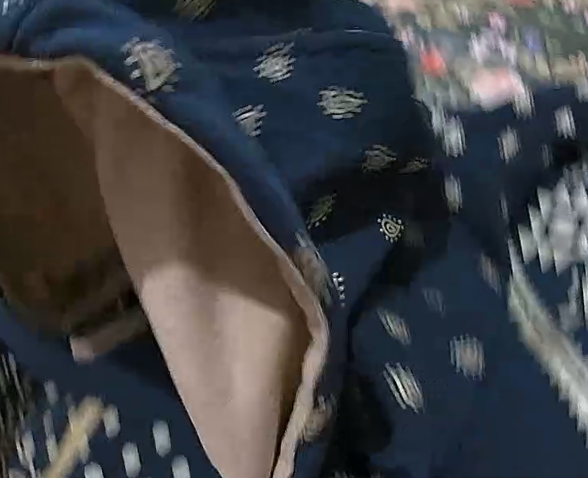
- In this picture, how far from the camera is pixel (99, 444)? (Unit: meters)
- 0.190 m
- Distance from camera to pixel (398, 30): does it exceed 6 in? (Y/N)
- Y
